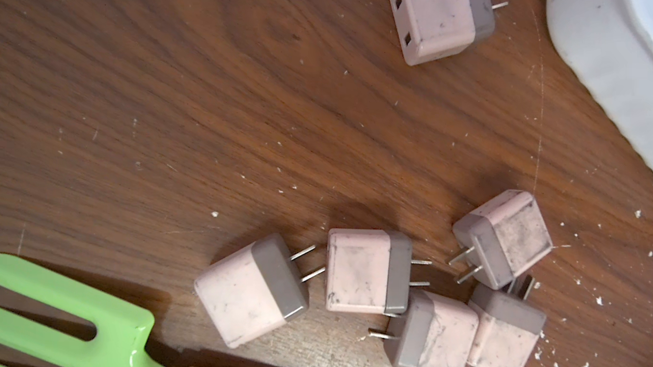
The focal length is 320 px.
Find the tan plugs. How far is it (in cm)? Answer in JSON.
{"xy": [372, 290], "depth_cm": 17.6}
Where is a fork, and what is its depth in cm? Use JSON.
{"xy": [56, 345], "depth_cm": 16.2}
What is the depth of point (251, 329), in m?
0.167
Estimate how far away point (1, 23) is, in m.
0.150
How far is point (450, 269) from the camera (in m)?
0.214
